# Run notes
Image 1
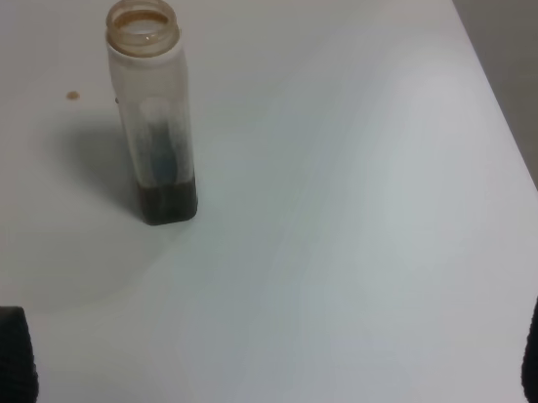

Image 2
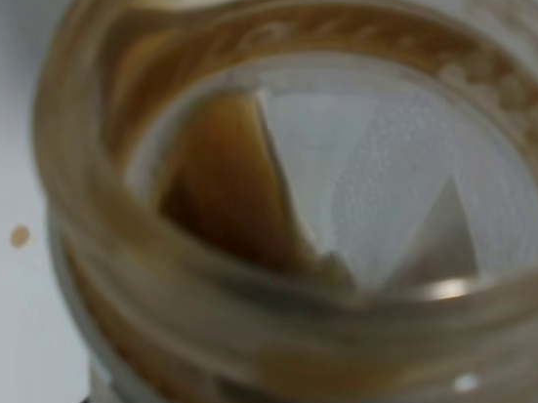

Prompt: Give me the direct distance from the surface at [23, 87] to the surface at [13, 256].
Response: About 0.059m.

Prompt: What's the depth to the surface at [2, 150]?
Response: About 0.198m.

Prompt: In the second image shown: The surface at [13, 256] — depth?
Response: About 0.211m.

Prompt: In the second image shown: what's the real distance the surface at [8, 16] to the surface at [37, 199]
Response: About 0.062m.

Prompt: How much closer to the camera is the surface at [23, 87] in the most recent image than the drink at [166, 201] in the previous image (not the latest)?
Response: 0.190m.

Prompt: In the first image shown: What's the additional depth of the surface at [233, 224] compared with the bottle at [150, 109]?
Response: About 0.090m.

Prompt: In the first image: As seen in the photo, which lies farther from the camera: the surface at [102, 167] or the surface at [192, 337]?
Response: The surface at [102, 167].

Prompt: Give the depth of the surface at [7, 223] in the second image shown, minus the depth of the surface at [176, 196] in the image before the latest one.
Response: -0.180m.

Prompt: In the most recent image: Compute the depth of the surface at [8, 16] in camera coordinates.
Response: About 0.191m.

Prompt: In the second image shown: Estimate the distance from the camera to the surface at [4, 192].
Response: About 0.203m.

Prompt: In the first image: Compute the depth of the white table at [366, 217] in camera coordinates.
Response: About 0.428m.

